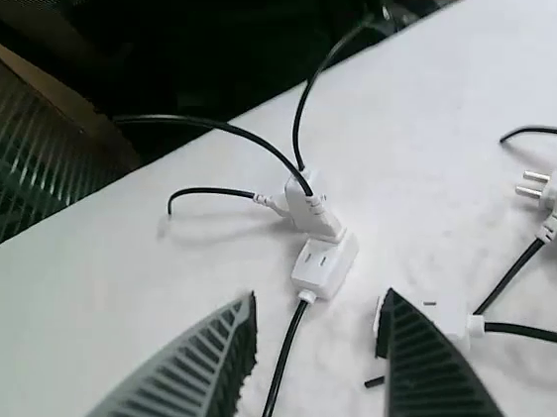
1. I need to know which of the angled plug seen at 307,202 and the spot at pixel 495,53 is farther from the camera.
the spot at pixel 495,53
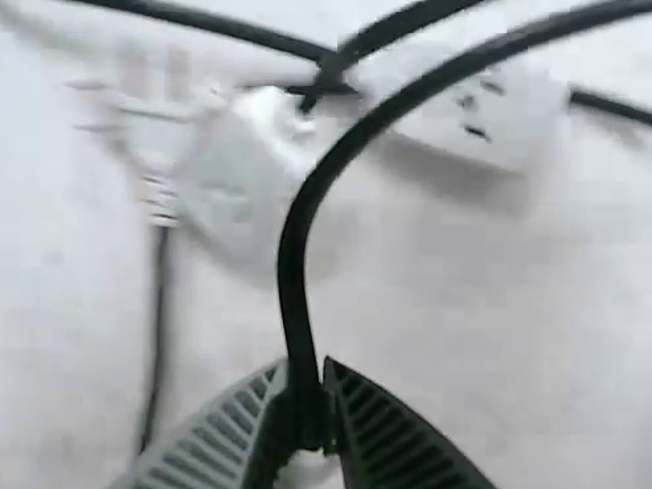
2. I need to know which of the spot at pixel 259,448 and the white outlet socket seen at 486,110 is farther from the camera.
the white outlet socket seen at 486,110
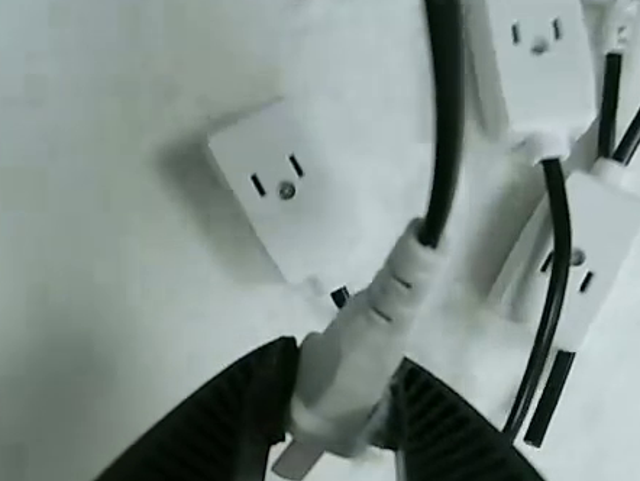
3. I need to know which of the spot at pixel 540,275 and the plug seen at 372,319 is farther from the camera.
the spot at pixel 540,275
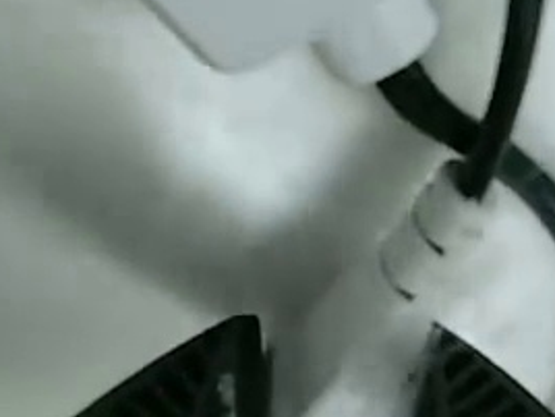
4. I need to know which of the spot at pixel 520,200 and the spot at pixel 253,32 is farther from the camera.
the spot at pixel 520,200
